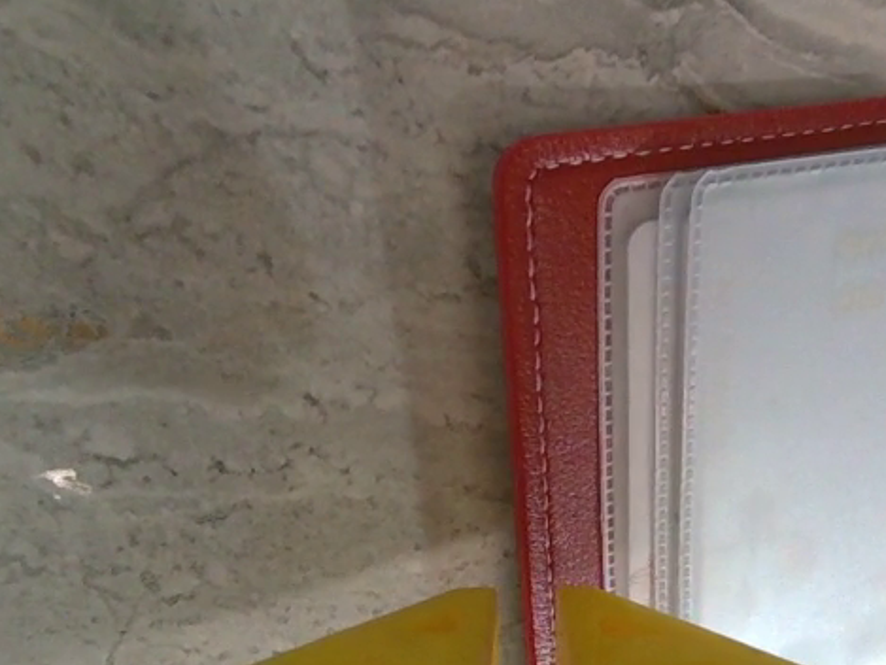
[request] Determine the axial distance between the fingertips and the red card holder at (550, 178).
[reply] 0.7 in
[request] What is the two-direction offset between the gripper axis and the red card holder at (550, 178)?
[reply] 0.1 in to the right, 2.1 in up
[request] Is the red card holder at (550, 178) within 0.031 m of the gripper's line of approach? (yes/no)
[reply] no
